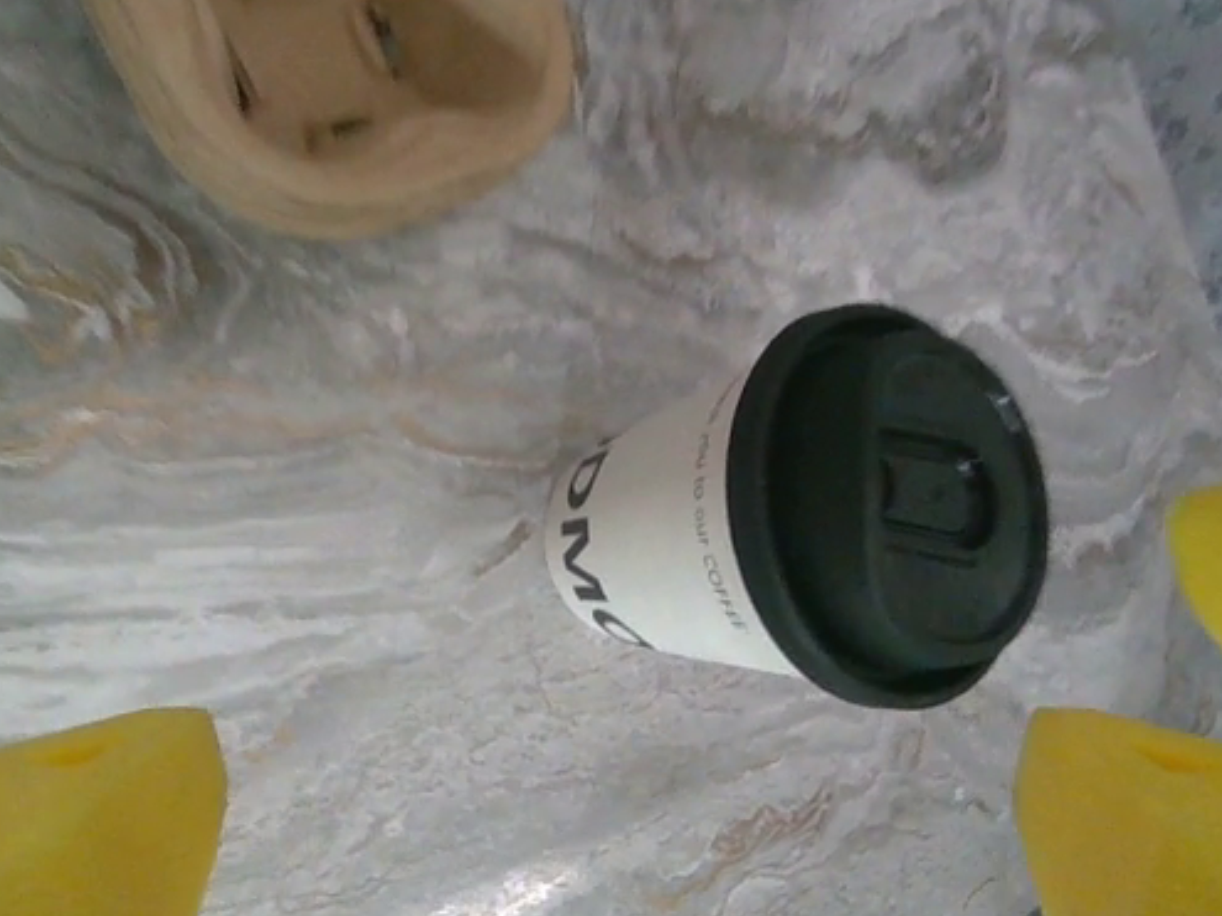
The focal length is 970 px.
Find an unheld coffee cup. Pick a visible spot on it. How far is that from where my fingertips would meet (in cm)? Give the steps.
Where the fingertips would meet: pixel (618, 763), depth ≈ 9.3 cm
Unheld coffee cup: pixel (791, 524), depth ≈ 19.0 cm
Forward = object depth - fingertip depth = 19.0 - 9.3 = 9.7 cm
Right of the fingertips ≈ 3.5 cm
Down from the fingertips ≈ -1.0 cm
Total distance = sqrt(forward^2 + right^2 + down^2) = sqrt(9.7^2 + 3.5^2 + (-1.0)^2) = 10.4 cm
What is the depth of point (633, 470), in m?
0.246
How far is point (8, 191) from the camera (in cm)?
23.0
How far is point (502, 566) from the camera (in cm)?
27.9
